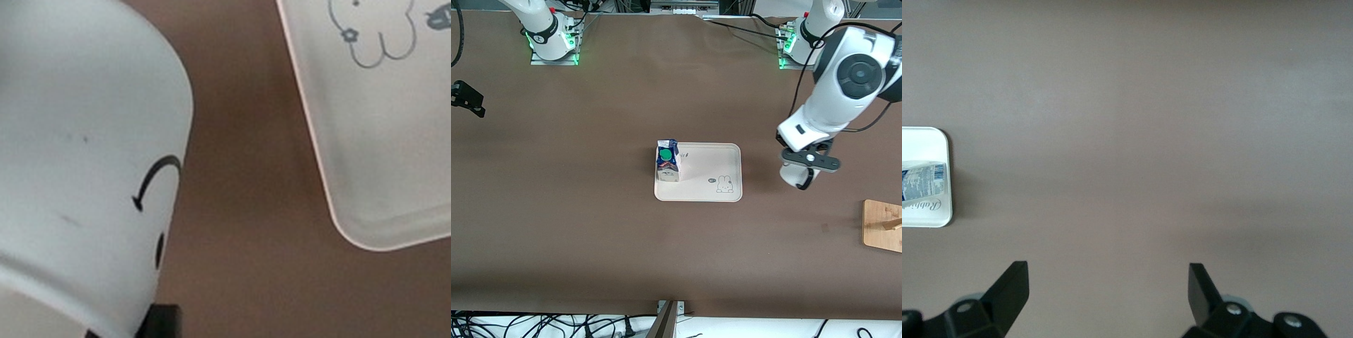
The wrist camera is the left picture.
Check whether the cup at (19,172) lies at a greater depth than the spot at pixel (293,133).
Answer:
No.
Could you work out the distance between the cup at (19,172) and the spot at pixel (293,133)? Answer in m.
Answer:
0.326 m.
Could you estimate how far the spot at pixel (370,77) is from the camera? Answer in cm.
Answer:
42.3 cm.
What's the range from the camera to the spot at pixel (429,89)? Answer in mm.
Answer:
427 mm.
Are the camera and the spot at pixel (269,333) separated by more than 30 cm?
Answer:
Yes.
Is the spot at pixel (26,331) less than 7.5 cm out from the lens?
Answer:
No.
